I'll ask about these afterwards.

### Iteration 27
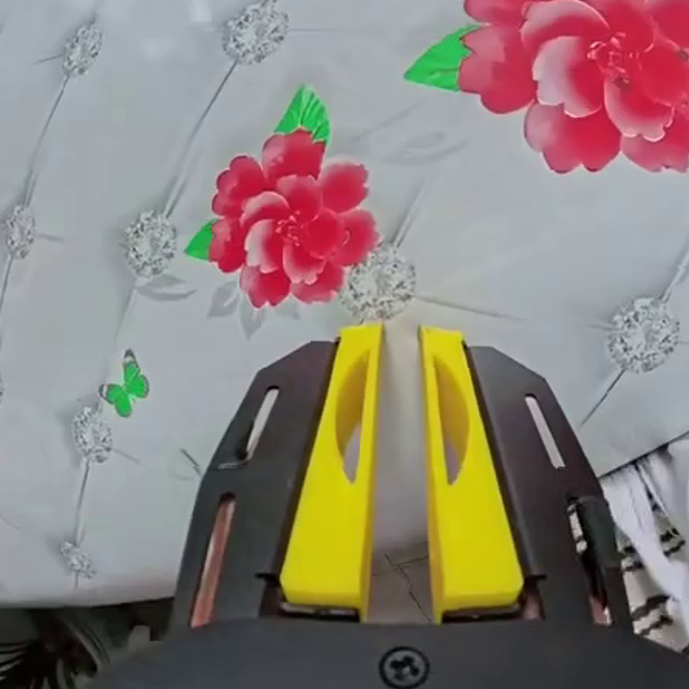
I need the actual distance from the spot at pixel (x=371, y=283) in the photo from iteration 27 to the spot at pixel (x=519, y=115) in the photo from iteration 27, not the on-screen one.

About 7.3 centimetres


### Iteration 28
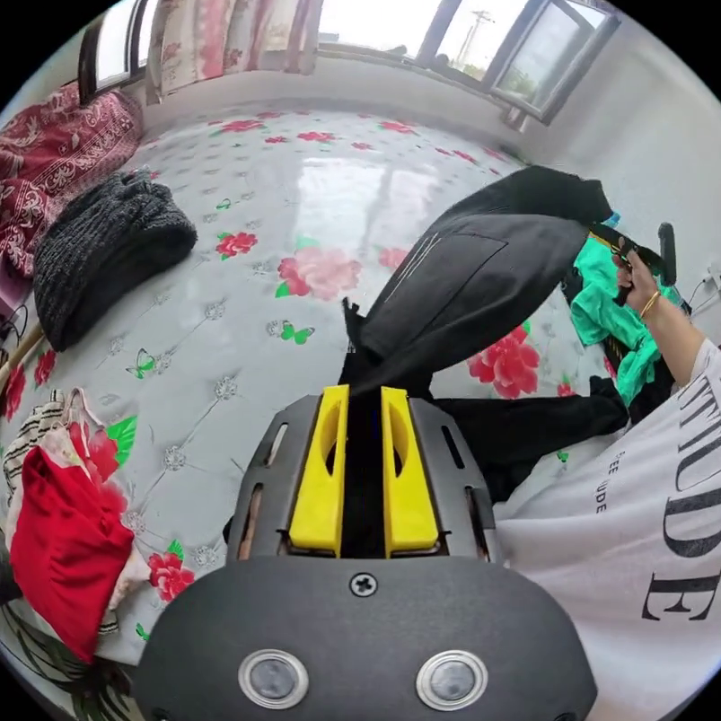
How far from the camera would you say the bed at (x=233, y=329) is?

About 29.1 centimetres

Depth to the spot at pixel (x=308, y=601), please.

About 3.7 centimetres

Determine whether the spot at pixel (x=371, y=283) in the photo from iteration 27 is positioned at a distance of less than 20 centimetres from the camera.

Yes


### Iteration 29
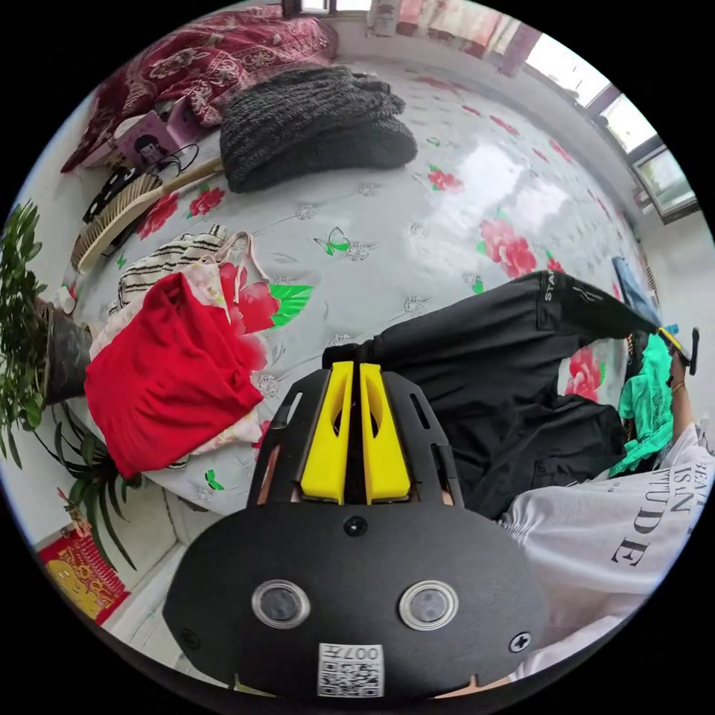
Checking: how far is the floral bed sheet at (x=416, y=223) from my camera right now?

About 23.9 centimetres

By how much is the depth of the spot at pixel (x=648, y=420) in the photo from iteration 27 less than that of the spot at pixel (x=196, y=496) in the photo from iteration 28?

8.3 centimetres

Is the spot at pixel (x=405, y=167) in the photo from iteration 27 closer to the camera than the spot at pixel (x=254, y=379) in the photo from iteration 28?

Yes

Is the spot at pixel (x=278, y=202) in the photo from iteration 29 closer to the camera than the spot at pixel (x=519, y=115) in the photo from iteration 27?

No

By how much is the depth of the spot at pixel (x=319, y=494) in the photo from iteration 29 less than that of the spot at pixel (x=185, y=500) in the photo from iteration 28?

13.7 centimetres

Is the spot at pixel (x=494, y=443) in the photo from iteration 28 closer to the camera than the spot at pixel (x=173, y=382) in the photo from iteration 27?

No

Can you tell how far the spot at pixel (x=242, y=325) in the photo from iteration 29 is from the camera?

About 21.5 centimetres

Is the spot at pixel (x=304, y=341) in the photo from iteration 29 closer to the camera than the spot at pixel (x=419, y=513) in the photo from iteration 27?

No

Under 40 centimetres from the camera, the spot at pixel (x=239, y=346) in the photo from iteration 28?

Yes

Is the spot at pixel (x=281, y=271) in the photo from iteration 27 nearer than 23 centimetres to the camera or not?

Yes

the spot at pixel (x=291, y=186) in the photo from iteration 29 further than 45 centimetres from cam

No

